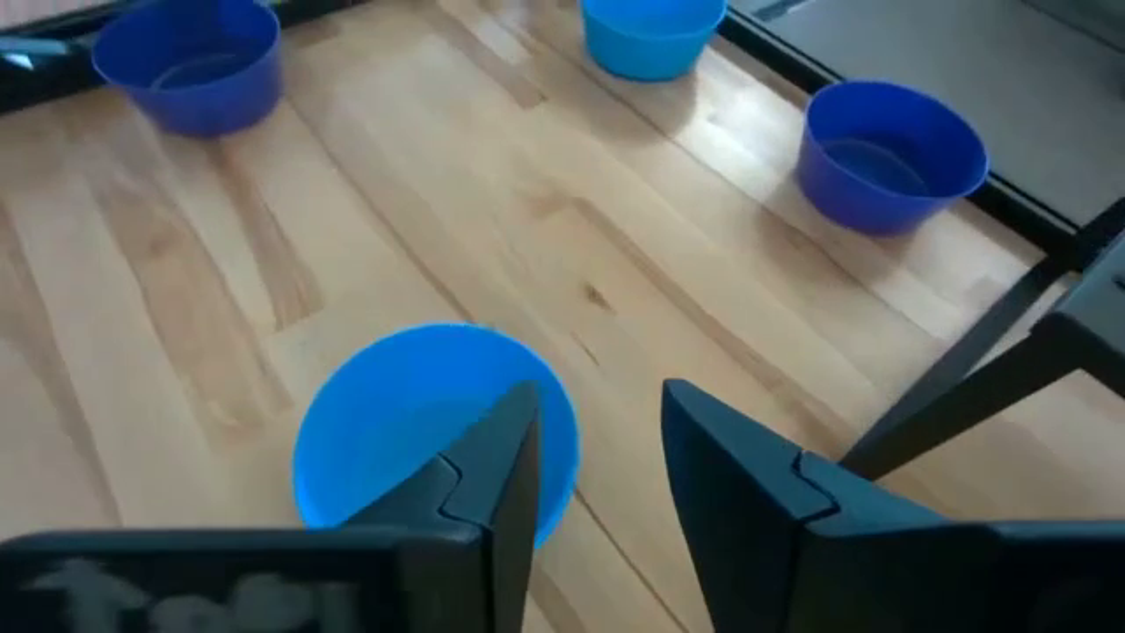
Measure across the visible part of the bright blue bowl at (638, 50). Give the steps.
Physical size ≈ 9.6 cm
Edges: (586, 40), (709, 40)
Size in the image = 709 − 586 = 123 px
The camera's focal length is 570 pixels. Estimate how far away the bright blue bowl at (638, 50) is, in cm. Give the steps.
Depth = focal length × physical size ÷ size in the image = 570 × 9.6 ÷ 123 = 44.5 cm
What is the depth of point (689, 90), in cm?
46.4
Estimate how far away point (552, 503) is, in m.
0.24
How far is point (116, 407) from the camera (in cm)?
29.1
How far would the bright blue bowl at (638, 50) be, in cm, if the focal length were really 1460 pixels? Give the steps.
Depth = focal length × physical size ÷ size in the image = 1460 × 9.6 ÷ 123 = 114.0 cm
